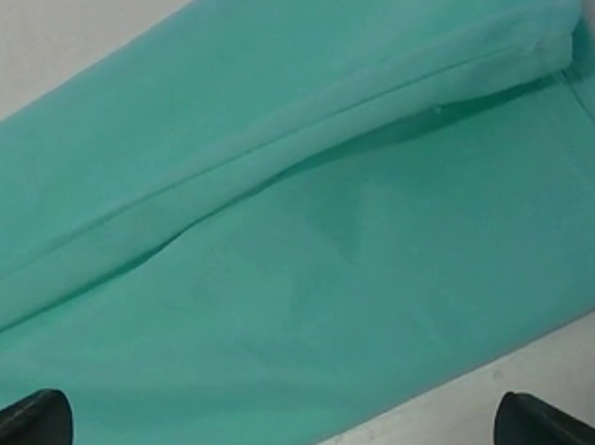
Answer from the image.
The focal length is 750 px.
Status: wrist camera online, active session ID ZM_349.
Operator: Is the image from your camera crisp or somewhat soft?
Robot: The image is somewhat soft, with little fine detail visible.
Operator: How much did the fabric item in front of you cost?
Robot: Can't tell from the photo.
Operator: Give me the direct distance from point 338,72 to point 188,279. Give it in centimetres.
Robot: 11.2 cm
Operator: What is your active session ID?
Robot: The active session ID is ZM_349.
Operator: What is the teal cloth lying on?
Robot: A pale, whitish surface.
